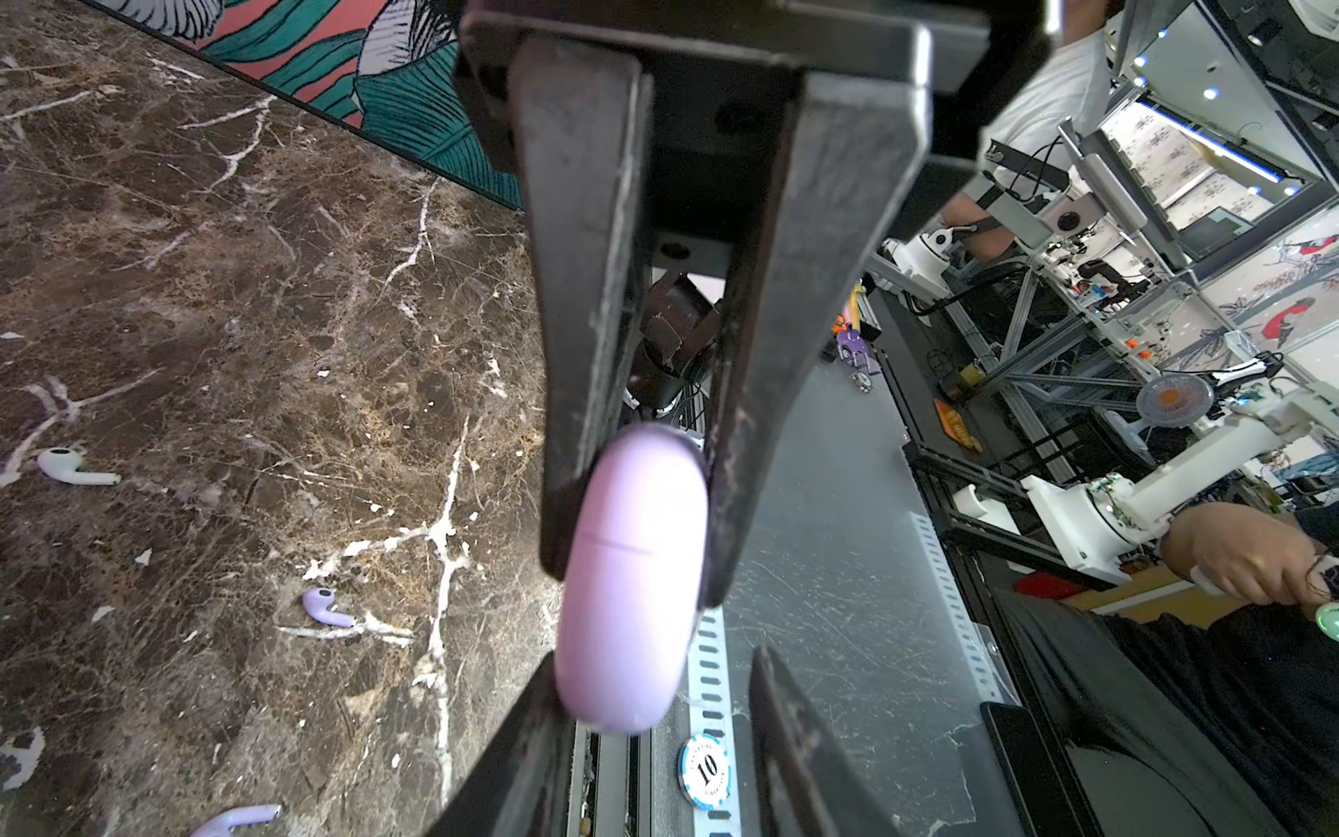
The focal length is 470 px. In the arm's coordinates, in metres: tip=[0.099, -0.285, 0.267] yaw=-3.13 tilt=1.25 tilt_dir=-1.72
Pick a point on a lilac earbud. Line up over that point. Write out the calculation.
Lilac earbud: at (320, 606)
Going straight down, the gripper lands at: (447, 806)
Gap right in the image ≈ -0.098 m
Gap up in the image ≈ 0.084 m
Image right, in the arm's axes = (cos(yaw), sin(yaw)) = (cos(-3.13), sin(-3.13)) = (-1.000, -0.012)
Image up, in the arm's axes = (-sin(yaw), cos(yaw)) = (0.012, -1.000)
Move = gap right × image right + gap up × image up = -0.098 × (-1.000, -0.012) + 0.084 × (0.012, -1.000) = (0.099, -0.083) m
Goal = tip + move = (0.099, -0.285) + (0.099, -0.083) = (0.198, -0.368) m
Length of the move = √(0.099² + (-0.083)²) = 0.129 m
Lined up before moving (within 0.02 m)? 0.129 ≥ 0.02, so no
